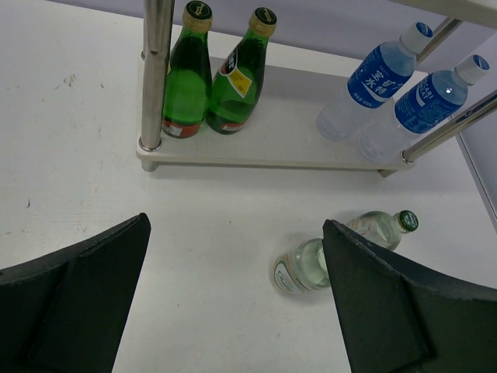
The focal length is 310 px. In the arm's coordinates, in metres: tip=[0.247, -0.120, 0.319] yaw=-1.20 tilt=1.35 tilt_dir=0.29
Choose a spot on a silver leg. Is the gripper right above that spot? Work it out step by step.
Silver leg: pixel (156, 70)
Spot straight below the gripper: (169, 295)
Offset right in the image ~ -0.057 m
Offset up in the image ~ 0.180 m
Image right, in the arm's axes = (cos(yaw), sin(yaw)) = (cos(-1.20), sin(-1.20)) = (0.362, -0.932)
Image up, in the arm's axes = (-sin(yaw), cos(yaw)) = (0.932, 0.362)
Move = offset right * image right + offset up * image up = -0.057 * (0.362, -0.932) + 0.180 * (0.932, 0.362) = (0.147, 0.118) m
New position = tip + move = (0.247, -0.120) + (0.147, 0.118) = (0.394, -0.002) m
Length of the move = sqrt(0.147**2 + 0.118**2) = 0.189 m
Lined up (within 0.02 m)? 0.189 >= 0.02, so no
